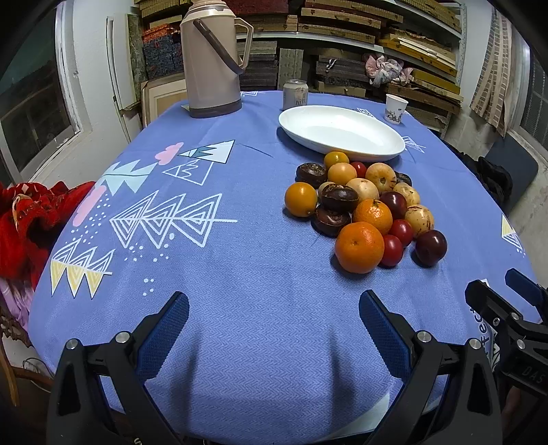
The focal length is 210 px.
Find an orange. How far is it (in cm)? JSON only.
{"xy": [358, 244], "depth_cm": 17.1}
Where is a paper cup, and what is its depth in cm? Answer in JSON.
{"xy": [396, 105], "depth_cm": 45.9}
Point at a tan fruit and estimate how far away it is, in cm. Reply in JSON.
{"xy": [379, 173], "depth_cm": 25.4}
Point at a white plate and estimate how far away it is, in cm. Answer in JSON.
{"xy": [324, 128], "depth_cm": 40.9}
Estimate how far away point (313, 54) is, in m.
1.083
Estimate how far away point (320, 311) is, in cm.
16.8
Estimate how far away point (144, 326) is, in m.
0.073
